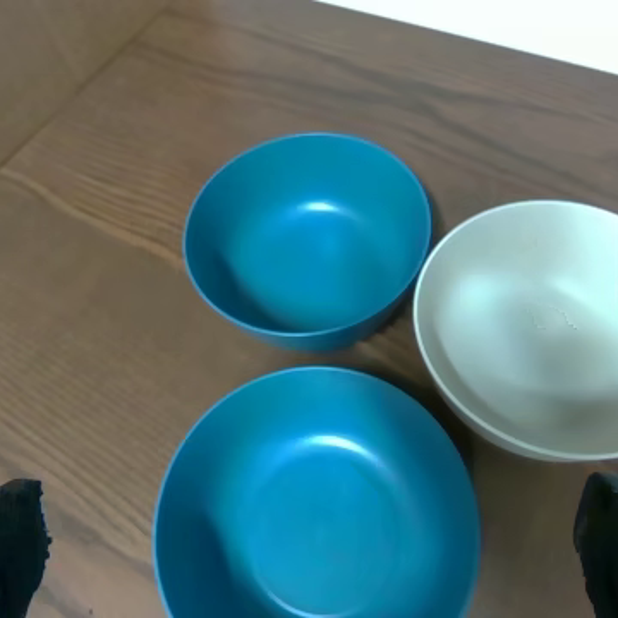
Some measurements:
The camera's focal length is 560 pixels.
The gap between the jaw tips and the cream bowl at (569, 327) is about 34.7 cm.
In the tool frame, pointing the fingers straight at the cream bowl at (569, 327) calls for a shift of 18.7 cm right and 10.8 cm down.
